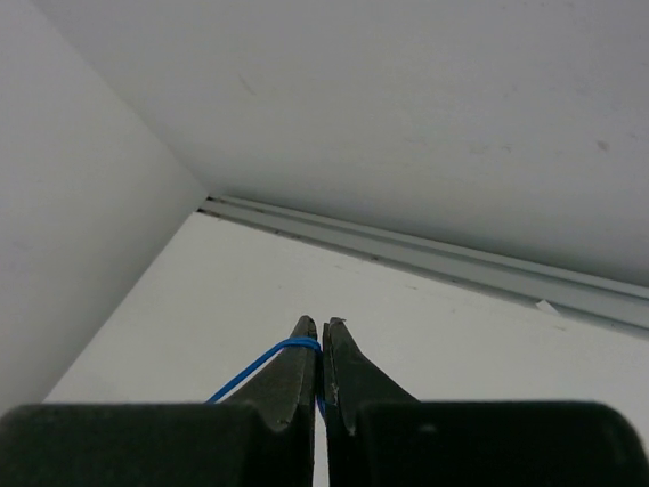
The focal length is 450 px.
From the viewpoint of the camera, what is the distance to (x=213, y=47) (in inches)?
20.83

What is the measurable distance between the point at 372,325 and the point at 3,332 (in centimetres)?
64.2

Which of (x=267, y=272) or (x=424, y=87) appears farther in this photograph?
(x=267, y=272)

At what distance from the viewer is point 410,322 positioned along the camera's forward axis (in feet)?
1.586

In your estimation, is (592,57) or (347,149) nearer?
(592,57)

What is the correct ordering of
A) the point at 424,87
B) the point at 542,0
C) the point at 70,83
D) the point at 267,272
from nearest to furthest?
the point at 542,0 < the point at 424,87 < the point at 267,272 < the point at 70,83

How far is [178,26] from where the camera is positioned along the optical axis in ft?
1.762

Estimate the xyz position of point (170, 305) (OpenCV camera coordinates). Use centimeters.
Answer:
(-24.1, 9.7, 69.9)

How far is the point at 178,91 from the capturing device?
2.209 feet

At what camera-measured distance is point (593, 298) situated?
1.376 feet

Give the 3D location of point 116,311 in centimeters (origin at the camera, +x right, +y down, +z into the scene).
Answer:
(-35.4, 11.7, 75.9)

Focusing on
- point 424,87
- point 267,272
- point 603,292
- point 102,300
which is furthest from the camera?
point 102,300

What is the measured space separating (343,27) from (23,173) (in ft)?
2.003

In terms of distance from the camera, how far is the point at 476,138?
404 mm

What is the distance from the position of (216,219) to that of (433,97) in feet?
1.614

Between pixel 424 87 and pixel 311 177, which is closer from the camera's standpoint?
pixel 424 87

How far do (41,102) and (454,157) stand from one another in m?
0.670

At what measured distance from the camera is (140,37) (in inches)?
23.95

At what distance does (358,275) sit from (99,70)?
58.9 centimetres

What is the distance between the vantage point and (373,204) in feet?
1.969

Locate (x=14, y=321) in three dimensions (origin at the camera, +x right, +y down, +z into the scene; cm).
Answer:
(-52.6, 13.2, 75.1)

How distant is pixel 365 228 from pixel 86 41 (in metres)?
0.535

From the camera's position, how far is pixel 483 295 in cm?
46.3
